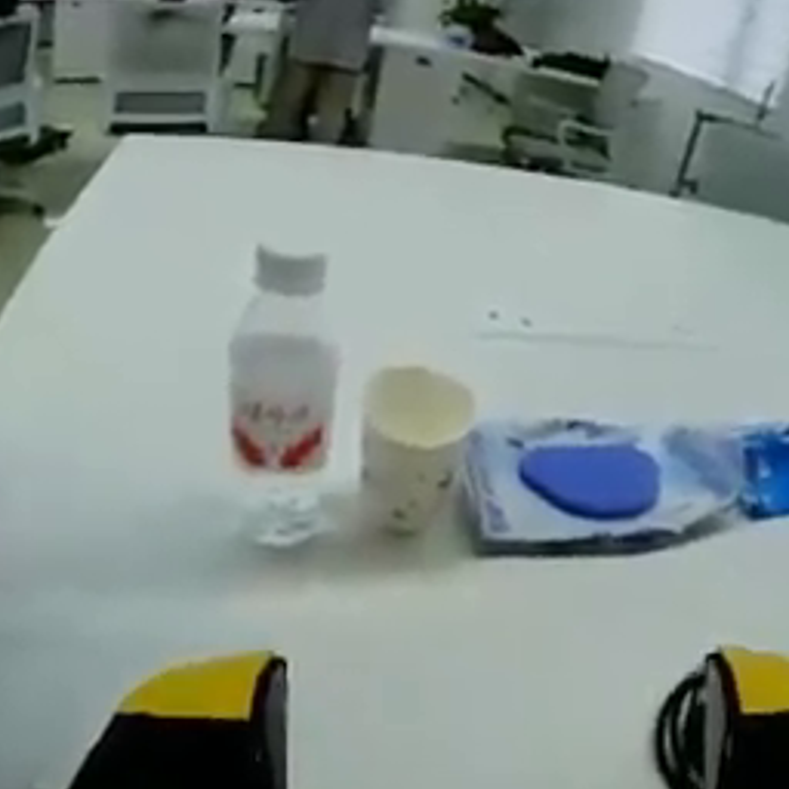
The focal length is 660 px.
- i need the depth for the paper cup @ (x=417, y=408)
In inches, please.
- Approx. 14.9 inches.
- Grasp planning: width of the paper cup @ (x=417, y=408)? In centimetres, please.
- Approx. 5.2 centimetres.
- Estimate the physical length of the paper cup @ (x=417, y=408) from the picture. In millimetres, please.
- Approx. 99 millimetres.
